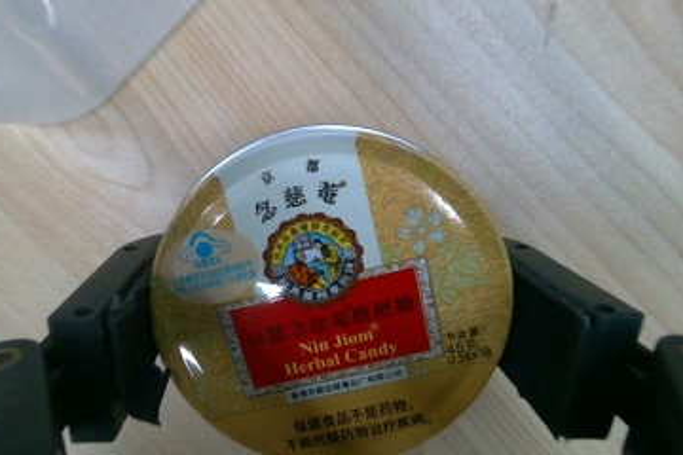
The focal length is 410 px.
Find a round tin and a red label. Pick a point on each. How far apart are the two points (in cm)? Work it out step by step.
Round tin: pixel (331, 279), depth ≈ 6.7 cm
Red label: pixel (300, 342), depth ≈ 7.0 cm
Offset in the image plane ≈ 1.2 cm
Depth offset = 7.0 - 6.7 = 0.3 cm
Distance = √(offset in the image plane² + depth offset²) = √(1.2² + 0.3²) = 1.2 cm
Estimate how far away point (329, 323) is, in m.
0.07
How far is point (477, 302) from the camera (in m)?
0.07
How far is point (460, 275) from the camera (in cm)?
6.7
